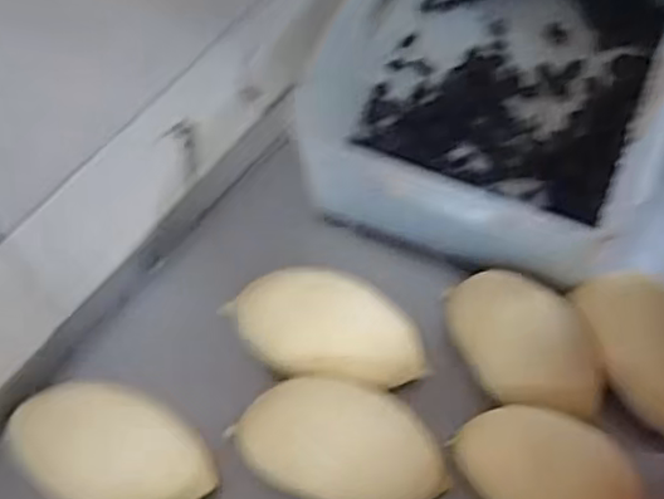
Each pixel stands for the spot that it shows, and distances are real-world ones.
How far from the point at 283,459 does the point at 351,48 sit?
1.198 feet

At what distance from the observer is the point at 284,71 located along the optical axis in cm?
63.9

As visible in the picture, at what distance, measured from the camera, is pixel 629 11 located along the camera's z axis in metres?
0.73

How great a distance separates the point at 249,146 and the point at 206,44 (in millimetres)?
100

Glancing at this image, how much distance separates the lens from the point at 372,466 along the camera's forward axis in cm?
49.7

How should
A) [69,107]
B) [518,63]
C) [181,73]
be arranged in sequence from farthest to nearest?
[518,63], [181,73], [69,107]

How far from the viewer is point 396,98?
2.250 feet

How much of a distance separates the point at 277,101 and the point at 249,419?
262 millimetres

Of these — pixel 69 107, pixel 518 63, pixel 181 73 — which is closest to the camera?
pixel 69 107

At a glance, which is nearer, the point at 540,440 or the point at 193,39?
the point at 540,440

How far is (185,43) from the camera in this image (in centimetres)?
54.7

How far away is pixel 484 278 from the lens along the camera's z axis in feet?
1.78

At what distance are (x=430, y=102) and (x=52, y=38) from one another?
1.104 ft

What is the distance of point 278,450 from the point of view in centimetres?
49.7

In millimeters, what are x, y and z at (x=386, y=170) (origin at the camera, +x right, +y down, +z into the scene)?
(37, -49, 519)

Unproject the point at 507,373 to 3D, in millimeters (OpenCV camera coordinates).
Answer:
(113, 80, 504)

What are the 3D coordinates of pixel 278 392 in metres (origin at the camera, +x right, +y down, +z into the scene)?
(-0.032, 0.092, 0.510)

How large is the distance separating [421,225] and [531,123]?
180 millimetres

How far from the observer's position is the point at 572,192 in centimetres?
62.6

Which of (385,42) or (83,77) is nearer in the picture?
(83,77)

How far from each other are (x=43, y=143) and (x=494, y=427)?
314 mm

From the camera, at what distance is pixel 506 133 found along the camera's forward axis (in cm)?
66.7
